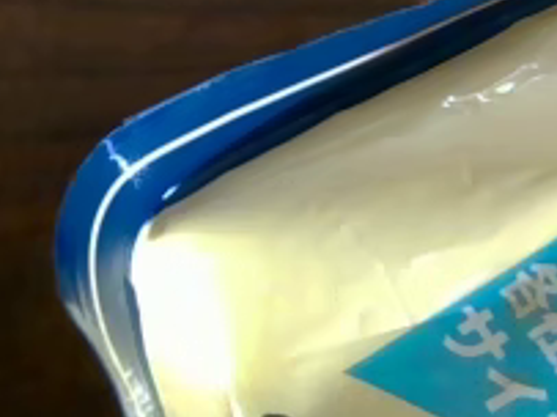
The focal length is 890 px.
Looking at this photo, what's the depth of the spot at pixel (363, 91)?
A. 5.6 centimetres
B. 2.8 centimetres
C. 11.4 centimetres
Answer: C.
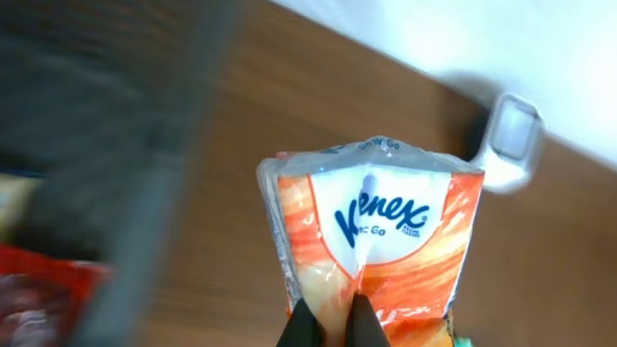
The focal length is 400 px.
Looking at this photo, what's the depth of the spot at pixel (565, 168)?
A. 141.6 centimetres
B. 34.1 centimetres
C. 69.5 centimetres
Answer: C.
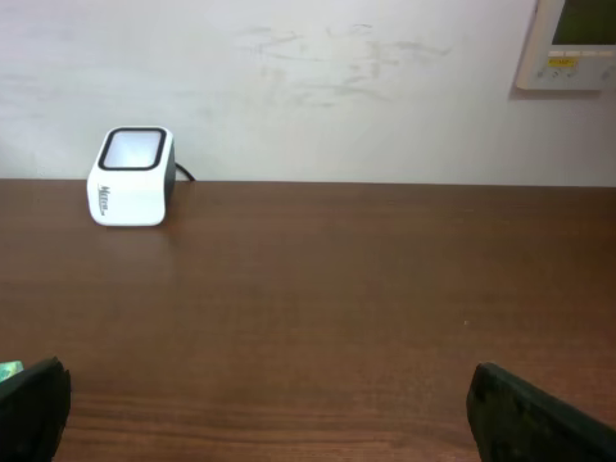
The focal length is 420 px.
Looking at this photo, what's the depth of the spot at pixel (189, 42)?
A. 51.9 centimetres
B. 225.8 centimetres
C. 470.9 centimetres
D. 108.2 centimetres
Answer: A.
